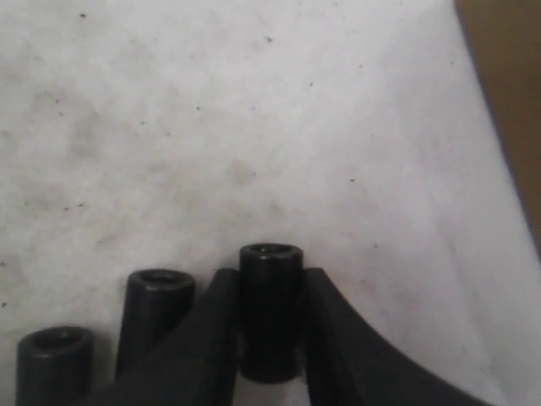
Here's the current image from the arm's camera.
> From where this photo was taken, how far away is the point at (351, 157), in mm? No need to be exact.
about 125 millimetres
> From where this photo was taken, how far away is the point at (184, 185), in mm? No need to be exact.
about 117 millimetres
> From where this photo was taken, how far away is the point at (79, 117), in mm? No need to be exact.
about 112 millimetres
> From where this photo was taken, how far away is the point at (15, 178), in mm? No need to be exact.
about 110 millimetres
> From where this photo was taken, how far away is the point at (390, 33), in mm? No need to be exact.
about 124 millimetres
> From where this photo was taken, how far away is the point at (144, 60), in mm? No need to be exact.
about 114 millimetres
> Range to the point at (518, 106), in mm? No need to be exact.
about 118 millimetres
